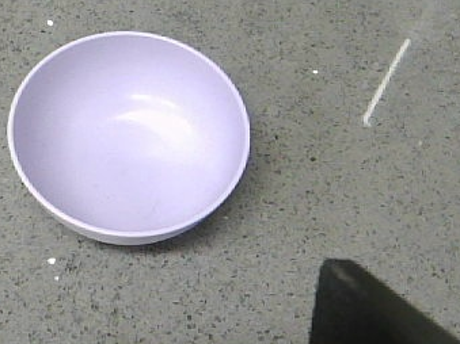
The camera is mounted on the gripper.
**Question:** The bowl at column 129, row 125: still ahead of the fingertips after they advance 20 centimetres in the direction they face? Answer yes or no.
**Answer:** yes

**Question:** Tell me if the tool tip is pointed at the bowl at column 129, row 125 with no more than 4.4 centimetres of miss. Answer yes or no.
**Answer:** no

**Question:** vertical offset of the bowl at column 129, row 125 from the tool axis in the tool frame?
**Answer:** down: 7.1 centimetres

